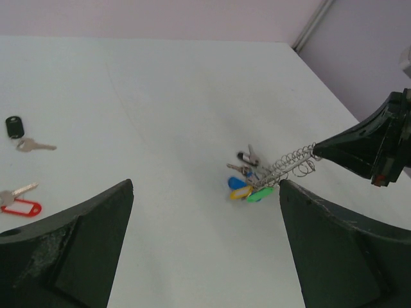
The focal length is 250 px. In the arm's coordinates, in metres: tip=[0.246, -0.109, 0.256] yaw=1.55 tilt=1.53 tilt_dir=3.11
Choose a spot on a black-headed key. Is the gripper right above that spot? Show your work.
Black-headed key: at (14, 125)
Going straight down, the gripper lands at: (149, 275)
Gap right in the picture: about -0.246 m
Gap up in the picture: about 0.206 m
Picture right, in the arm's axes = (cos(yaw), sin(yaw)) = (cos(1.55), sin(1.55)) = (0.021, 1.000)
Picture up, in the arm's axes = (-sin(yaw), cos(yaw)) = (-1.000, 0.021)
Move = gap right * picture right + gap up * picture up = -0.246 * (0.021, 1.000) + 0.206 * (-1.000, 0.021) = (-0.211, -0.242) m
Target = tip + move = (0.246, -0.109) + (-0.211, -0.242) = (0.035, -0.351) m
Length of the move = sqrt((-0.211)^2 + (-0.242)^2) = 0.321 m
Lined up (within 0.02 m)? 0.321 >= 0.02, so no
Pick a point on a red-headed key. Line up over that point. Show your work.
Red-headed key: at (20, 207)
Going straight down, the gripper lands at: (149, 275)
Gap right in the picture: about -0.187 m
Gap up in the picture: about 0.074 m
Picture right, in the arm's axes = (cos(yaw), sin(yaw)) = (cos(1.55), sin(1.55)) = (0.021, 1.000)
Picture up, in the arm's axes = (-sin(yaw), cos(yaw)) = (-1.000, 0.021)
Move = gap right * picture right + gap up * picture up = -0.187 * (0.021, 1.000) + 0.074 * (-1.000, 0.021) = (-0.078, -0.185) m
Target = tip + move = (0.246, -0.109) + (-0.078, -0.185) = (0.168, -0.294) m
Length of the move = sqrt((-0.078)^2 + (-0.185)^2) = 0.201 m
Lined up before moving (within 0.02 m)? 0.201 >= 0.02, so no
